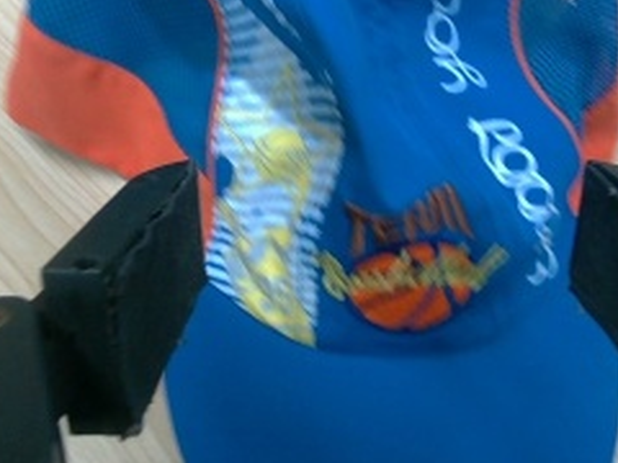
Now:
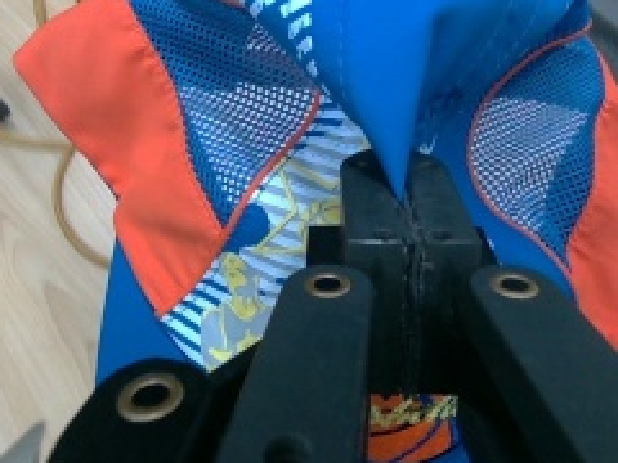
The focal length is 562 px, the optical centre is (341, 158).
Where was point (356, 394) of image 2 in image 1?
on the gripper
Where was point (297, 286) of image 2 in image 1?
on the gripper
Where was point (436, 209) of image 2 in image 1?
on the gripper
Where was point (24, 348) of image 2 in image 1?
out of view
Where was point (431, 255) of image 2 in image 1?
on the gripper
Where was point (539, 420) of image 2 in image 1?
on the gripper
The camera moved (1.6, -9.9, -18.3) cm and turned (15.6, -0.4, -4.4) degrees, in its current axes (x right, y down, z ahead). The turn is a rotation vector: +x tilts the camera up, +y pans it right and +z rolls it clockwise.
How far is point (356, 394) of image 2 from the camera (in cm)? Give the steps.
Same point in image 1: it moves with the camera, so can't triangulate
Depth by eye ≈ 5.3 cm
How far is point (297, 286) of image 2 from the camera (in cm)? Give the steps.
Same point in image 1: it moves with the camera, so can't triangulate
Depth by eye ≈ 7.1 cm
